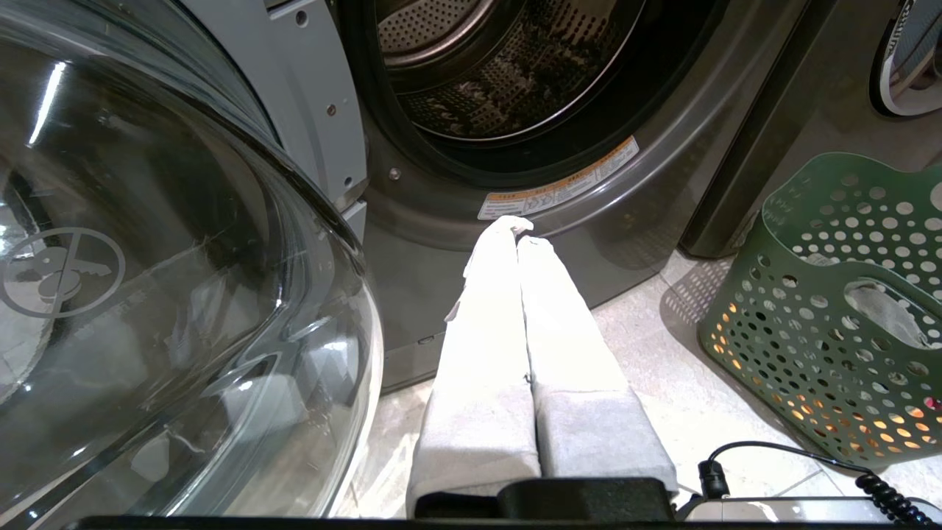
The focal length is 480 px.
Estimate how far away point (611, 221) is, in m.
0.706
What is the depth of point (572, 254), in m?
0.723
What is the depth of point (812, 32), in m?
0.624
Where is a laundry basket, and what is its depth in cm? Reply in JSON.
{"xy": [835, 273], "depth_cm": 57.6}
